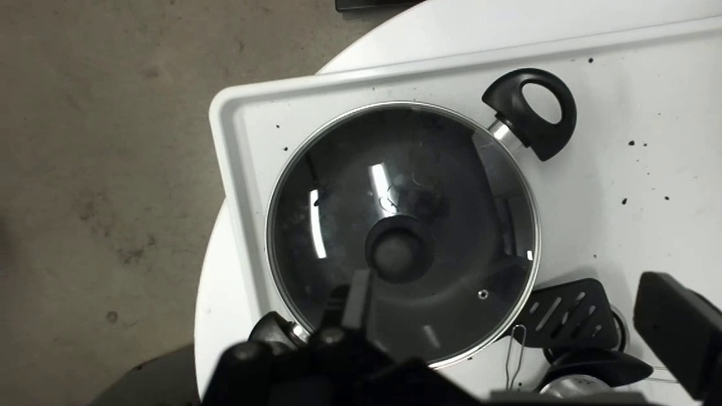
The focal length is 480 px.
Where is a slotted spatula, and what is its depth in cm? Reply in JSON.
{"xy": [576, 315], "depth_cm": 49.9}
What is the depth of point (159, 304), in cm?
136.7
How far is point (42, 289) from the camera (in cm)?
138.2
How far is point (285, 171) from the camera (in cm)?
44.6
